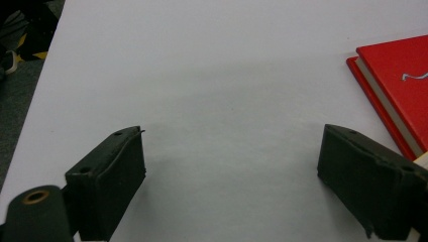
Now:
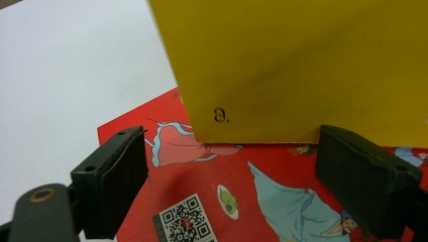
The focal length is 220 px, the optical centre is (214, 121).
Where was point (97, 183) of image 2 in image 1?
on the gripper
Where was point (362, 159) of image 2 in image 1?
on the gripper
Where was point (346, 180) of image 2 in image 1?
on the gripper
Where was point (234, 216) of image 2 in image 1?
out of view
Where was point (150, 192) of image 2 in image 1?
out of view
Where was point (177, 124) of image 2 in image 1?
out of view
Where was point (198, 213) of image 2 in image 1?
out of view
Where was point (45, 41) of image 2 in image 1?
out of view
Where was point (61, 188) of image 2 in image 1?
on the gripper
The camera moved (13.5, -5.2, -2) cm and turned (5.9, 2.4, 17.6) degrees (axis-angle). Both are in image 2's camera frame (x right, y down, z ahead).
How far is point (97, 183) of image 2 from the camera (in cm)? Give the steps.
Same point in image 1: it moves with the camera, so can't triangulate
Depth by eye ≈ 6.0 cm
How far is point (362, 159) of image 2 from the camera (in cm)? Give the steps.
Same point in image 1: it moves with the camera, so can't triangulate
Depth by eye ≈ 6.5 cm
